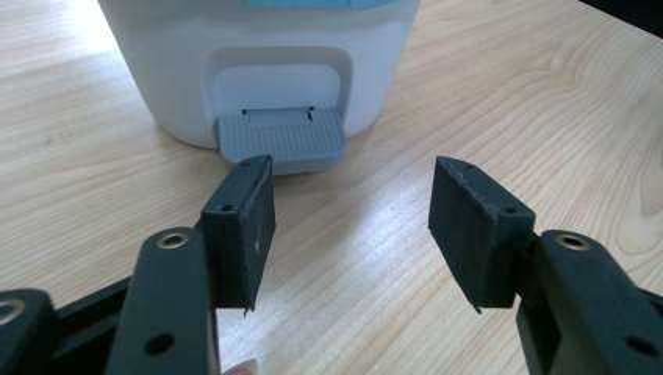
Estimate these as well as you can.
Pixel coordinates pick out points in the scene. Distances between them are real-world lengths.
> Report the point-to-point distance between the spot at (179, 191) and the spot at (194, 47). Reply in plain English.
It comes to 3.2 inches.
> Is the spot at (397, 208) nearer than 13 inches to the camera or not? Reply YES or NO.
YES
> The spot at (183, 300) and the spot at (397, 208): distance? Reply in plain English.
Just about 6.2 inches.
